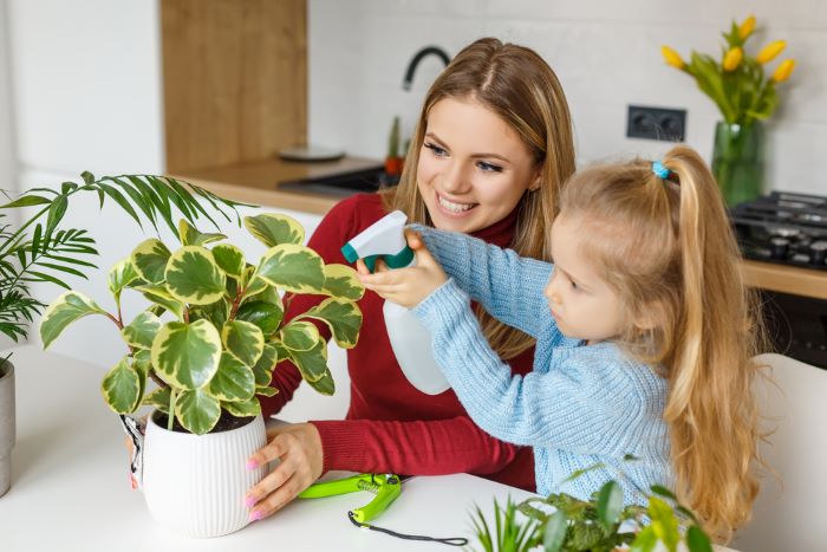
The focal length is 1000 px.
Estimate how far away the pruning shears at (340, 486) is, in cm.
114.7
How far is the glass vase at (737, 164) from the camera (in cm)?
233.8
